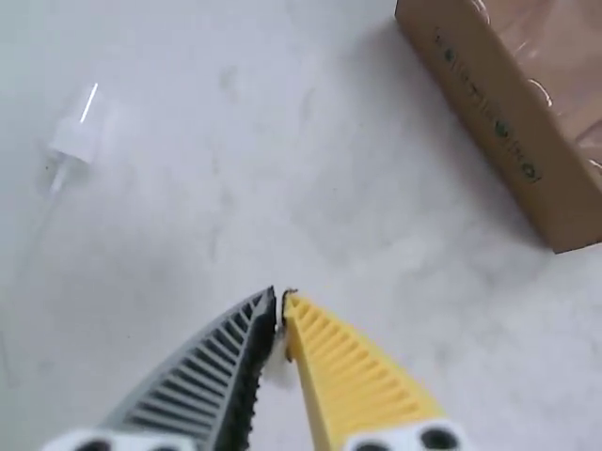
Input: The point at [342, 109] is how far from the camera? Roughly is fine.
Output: Around 0.22 m
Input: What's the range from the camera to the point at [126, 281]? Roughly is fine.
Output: Around 0.20 m
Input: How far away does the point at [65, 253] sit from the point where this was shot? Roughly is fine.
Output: Around 0.21 m
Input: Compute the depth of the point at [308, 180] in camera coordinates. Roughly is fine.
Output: Around 0.22 m
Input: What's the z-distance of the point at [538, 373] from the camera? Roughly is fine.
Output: Around 0.19 m
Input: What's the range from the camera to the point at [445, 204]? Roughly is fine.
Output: Around 0.21 m
